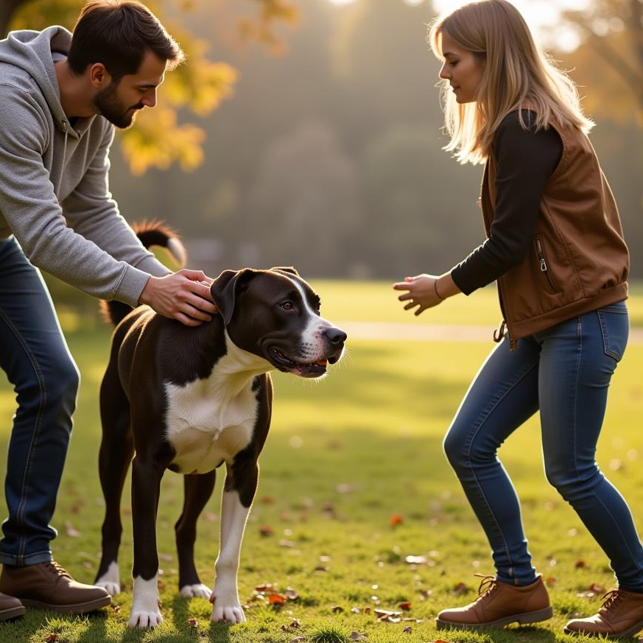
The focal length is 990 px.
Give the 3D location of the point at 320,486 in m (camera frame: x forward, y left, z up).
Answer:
(8.27, 0.01, -1.38)

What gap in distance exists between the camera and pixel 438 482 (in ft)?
28.0

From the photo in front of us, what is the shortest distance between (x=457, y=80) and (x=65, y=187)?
181 cm

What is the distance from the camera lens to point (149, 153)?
1922cm

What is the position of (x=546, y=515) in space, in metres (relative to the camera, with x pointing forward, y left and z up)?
(7.16, -1.62, -1.40)

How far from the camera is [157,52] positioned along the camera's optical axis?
405 centimetres

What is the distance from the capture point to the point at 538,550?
623 centimetres

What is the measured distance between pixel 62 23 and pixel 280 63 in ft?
189

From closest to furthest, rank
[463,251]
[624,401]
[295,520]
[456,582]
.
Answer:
[456,582] → [295,520] → [624,401] → [463,251]

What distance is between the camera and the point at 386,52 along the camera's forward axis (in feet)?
238

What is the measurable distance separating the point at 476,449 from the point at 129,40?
7.50 feet

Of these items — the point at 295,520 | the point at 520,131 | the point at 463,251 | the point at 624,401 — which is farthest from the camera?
the point at 463,251

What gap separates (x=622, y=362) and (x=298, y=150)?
152 ft

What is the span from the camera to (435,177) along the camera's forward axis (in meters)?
60.8

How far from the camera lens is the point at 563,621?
463 cm

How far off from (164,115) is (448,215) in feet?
141

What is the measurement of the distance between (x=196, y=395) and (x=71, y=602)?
3.67 ft

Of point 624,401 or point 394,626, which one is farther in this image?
point 624,401

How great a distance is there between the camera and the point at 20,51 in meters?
4.12

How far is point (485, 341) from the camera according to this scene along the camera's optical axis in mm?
20984

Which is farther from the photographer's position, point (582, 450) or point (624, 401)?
point (624, 401)

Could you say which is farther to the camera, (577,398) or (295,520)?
(295,520)

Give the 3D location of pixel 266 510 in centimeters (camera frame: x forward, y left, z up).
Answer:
(731, 40, -139)
